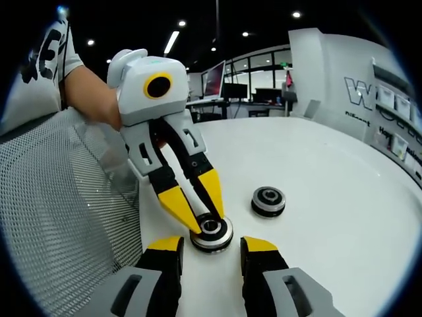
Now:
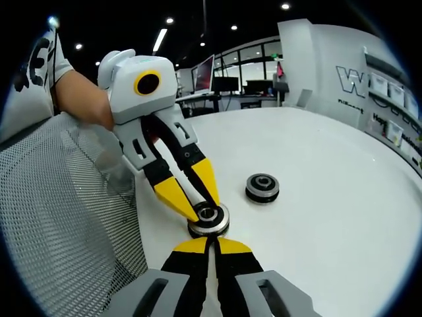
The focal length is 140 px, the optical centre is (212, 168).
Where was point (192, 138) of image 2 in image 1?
[201, 147]
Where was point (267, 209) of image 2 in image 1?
[272, 223]
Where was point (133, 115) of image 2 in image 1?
[142, 117]
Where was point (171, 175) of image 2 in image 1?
[177, 184]
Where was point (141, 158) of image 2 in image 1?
[147, 164]
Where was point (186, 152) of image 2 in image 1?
[194, 161]
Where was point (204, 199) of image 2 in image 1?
[208, 211]
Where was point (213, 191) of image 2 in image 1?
[218, 204]
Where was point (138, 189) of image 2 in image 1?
[142, 194]
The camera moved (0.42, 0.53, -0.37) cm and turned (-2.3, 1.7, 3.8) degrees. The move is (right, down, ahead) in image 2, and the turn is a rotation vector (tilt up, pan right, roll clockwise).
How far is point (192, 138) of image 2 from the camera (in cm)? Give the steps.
In image 1: (201, 147)
Lens distortion: small
Corrected for the turn = (201, 147) rotated by (2.3, -1.7, -3.8) degrees = (195, 142)
Shift in y = 142 - 138 = 4 px, too small to triangulate
Depth by eye ~ 14.6 cm
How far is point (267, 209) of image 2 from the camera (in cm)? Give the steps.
In image 1: (272, 223)
Lens distortion: too large to triangulate
Depth by eye ~ 14.9 cm
